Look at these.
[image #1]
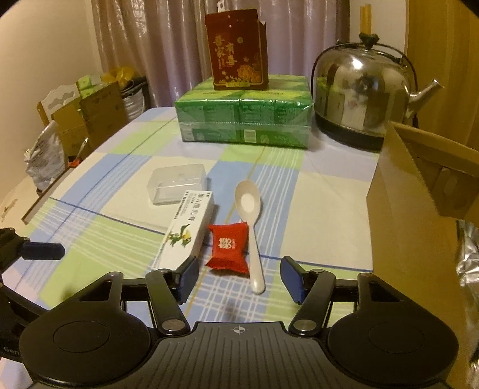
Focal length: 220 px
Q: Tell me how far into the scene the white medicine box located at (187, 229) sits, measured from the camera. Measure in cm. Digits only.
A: 24.9
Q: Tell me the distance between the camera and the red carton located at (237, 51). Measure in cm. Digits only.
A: 34.3
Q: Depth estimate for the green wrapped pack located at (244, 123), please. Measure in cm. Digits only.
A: 38.9
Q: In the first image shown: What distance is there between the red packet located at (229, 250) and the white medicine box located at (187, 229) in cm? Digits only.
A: 5.4
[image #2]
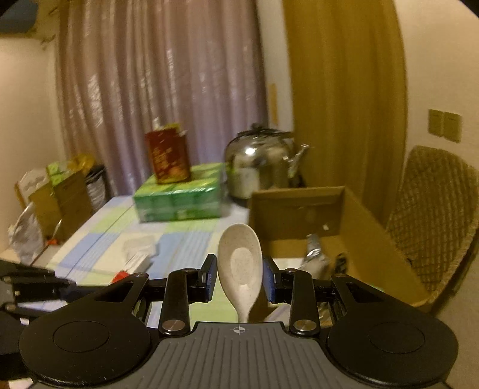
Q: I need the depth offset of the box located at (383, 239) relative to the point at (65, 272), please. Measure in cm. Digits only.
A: -16.3
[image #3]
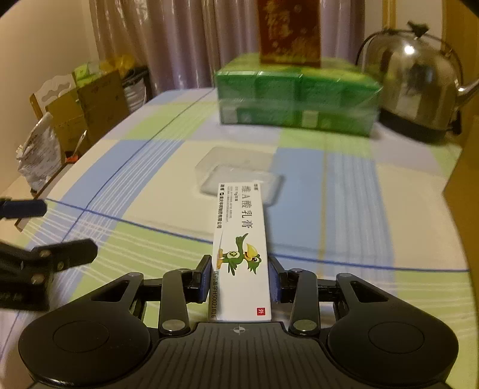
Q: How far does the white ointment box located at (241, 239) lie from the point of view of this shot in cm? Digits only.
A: 14.9
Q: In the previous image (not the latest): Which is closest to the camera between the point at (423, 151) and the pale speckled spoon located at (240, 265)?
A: pale speckled spoon located at (240, 265)
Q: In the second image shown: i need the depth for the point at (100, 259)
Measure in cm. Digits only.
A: 49.7
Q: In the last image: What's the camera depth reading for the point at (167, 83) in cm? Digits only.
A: 128.4
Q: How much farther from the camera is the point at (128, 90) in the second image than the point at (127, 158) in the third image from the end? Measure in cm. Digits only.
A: 90.9
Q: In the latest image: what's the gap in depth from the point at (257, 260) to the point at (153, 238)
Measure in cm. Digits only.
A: 7.1
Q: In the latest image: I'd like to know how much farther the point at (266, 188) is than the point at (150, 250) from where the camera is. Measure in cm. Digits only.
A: 4.7
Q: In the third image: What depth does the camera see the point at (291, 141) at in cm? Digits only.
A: 31.4
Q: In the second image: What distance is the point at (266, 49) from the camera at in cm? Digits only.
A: 108.4
